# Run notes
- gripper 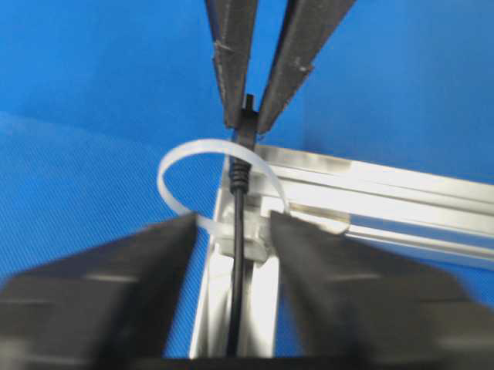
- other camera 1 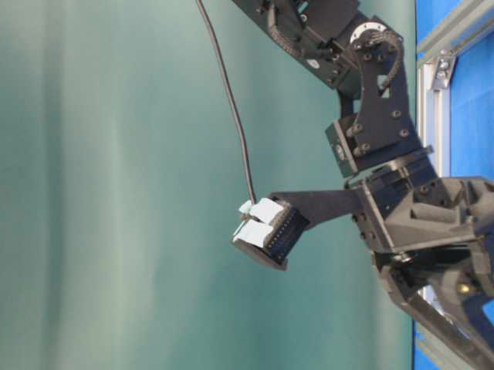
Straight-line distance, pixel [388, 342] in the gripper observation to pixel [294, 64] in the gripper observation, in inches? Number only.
3.6
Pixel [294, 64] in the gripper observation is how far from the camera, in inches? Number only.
5.7
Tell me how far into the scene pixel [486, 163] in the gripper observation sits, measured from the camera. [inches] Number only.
10.7
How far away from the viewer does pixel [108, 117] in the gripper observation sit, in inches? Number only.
10.1
